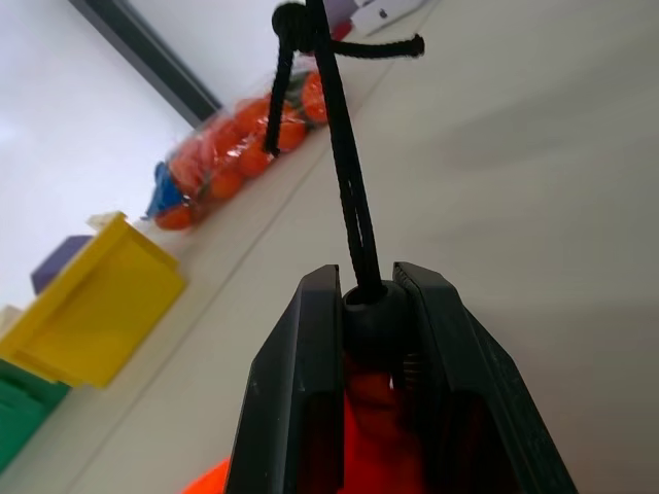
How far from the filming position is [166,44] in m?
0.861

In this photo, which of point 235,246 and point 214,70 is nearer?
point 235,246

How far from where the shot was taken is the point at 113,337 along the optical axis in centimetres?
30.7

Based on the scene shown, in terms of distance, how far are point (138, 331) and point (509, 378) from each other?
311 millimetres

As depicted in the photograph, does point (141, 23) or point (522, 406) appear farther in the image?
point (141, 23)

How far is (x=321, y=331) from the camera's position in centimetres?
7.1

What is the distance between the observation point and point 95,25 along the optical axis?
0.811 meters

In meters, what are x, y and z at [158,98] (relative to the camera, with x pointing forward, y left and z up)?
(0.887, 0.375, 0.331)

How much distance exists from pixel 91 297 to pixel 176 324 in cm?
6.6

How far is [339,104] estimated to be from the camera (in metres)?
0.085

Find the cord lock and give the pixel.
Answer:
(368, 300)

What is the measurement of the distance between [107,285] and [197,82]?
72.9 centimetres

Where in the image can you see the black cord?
(347, 196)

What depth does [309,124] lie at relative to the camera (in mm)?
365

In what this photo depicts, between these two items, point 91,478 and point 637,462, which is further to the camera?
point 91,478

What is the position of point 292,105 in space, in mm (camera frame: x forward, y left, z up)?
(356, 31, 126)

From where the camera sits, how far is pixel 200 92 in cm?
89.3

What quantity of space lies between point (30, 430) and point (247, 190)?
27.3 cm

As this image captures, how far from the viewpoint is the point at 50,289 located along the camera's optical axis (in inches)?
10.89
